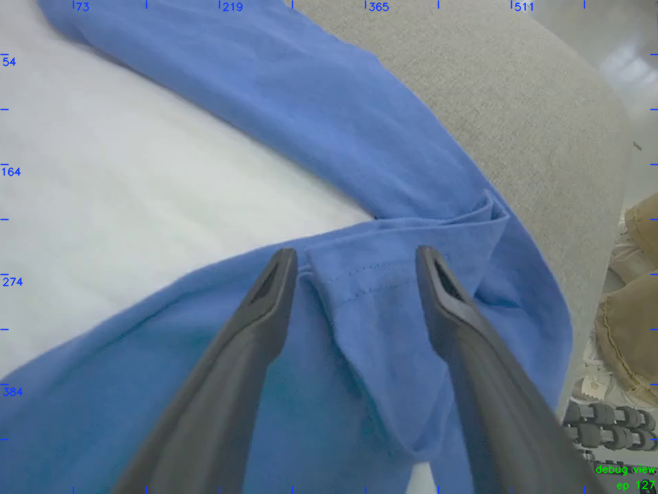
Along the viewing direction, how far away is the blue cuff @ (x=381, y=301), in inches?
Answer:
Approximately 5.2 inches.
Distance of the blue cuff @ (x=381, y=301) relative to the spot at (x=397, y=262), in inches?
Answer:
It comes to 0.7 inches.
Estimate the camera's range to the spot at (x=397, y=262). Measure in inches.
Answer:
About 5.5 inches.
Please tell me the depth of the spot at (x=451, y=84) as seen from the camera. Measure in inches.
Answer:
8.6 inches from the camera.
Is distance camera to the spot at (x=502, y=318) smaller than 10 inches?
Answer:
Yes.
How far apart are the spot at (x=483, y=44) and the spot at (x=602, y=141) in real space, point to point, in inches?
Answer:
Looks like 4.8 inches.
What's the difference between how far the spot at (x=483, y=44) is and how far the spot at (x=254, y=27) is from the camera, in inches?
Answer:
Estimated 3.0 inches.
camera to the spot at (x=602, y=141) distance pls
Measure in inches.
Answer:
Approximately 9.8 inches.
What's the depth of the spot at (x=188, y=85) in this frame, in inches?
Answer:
Estimated at 6.0 inches.
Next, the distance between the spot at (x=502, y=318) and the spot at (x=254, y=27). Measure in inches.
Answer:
7.6 inches or so.
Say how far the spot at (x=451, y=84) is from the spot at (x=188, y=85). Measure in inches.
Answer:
~6.5 inches
